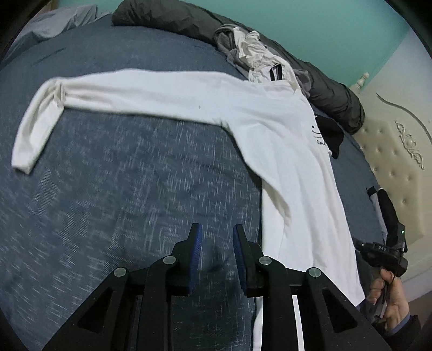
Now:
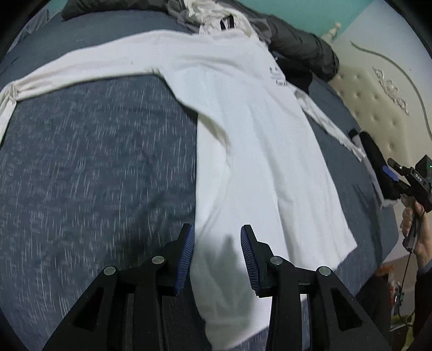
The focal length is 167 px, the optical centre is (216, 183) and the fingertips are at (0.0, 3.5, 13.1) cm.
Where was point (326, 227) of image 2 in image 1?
[344, 283]
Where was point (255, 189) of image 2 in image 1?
[301, 254]
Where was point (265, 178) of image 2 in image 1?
[308, 244]
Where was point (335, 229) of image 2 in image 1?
[351, 284]
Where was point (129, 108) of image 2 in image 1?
[202, 163]
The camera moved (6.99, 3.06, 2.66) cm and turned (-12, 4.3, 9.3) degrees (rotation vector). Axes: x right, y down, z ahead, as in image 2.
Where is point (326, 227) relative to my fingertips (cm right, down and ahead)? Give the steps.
Match in image 1: (344, 283)
Lens distortion: too large to triangulate
Depth by eye ≈ 22.2 cm
Right of the camera ≈ 17.9 cm
Down from the camera ≈ 7.1 cm
From the fingertips = (right, down, depth) - fingertips = (17.9, 7.1, 22.2) - (0.0, 3.5, 13.1) = (17.9, 3.6, 9.1) cm
Between the fingers? no
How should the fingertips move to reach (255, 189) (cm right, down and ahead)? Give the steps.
Match in image 1: (301, 254)
Lens distortion: too large to triangulate
Depth by eye ≈ 20.3 cm
Right of the camera ≈ 4.9 cm
Down from the camera ≈ 0.7 cm
From the fingertips = (right, down, depth) - fingertips = (4.9, 0.7, 20.3) - (0.0, 3.5, 13.1) = (4.9, -2.8, 7.2) cm
Between the fingers? no
